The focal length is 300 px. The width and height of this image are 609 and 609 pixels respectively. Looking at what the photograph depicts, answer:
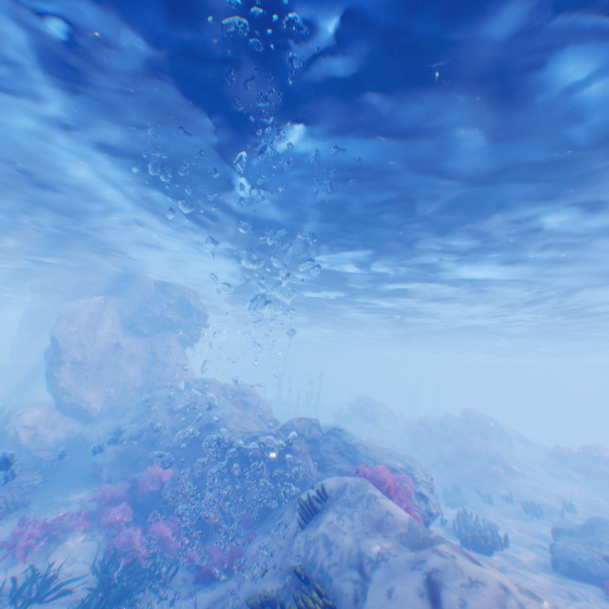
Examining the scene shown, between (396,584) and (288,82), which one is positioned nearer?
(396,584)

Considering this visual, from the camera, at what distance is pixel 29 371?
101 feet

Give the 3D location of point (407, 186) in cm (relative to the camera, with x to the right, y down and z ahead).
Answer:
(345, -393, 1019)

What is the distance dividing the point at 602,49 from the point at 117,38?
9511 millimetres

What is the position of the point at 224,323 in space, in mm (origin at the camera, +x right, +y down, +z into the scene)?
(-11842, 2733, 44844)

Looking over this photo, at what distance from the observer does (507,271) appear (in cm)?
1650

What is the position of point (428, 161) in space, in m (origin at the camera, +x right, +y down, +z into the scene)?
(3.64, -4.20, 8.94)

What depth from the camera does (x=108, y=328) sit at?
2136 centimetres

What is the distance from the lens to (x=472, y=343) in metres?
43.3

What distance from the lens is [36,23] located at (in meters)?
6.14

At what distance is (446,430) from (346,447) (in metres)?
17.6

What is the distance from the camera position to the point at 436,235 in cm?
1327

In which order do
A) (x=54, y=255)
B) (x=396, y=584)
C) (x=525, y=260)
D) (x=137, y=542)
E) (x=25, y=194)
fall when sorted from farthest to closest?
(x=54, y=255) > (x=525, y=260) > (x=25, y=194) > (x=137, y=542) > (x=396, y=584)

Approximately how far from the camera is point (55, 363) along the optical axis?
59.0ft

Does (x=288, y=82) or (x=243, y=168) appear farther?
(x=243, y=168)

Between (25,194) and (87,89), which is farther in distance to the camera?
(25,194)

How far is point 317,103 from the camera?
7.37m

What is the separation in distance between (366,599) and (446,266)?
14756 millimetres

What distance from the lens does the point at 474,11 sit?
532 centimetres

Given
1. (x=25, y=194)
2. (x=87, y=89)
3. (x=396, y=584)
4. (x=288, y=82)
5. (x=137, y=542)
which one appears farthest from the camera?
(x=25, y=194)

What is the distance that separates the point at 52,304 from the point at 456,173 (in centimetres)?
3501

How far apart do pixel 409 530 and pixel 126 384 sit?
1975 cm

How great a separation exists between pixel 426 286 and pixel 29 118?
20.2m
